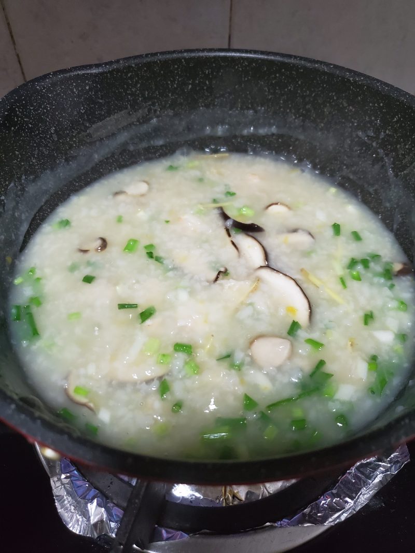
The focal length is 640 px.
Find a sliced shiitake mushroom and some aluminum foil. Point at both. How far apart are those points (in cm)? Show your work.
Sliced shiitake mushroom: at (286, 292), depth ≈ 40.0 cm
Aluminum foil: at (322, 511), depth ≈ 36.5 cm
Difference in the image plane ≈ 12.5 cm
Depth difference = 40.0 - 36.5 = 3.5 cm
Straight-line distance = sqrt(difference in the image plane^2 + depth difference^2) = sqrt(12.5^2 + 3.5^2) = 13.0 cm
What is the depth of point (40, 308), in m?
0.403
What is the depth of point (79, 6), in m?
0.475
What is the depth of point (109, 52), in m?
0.508
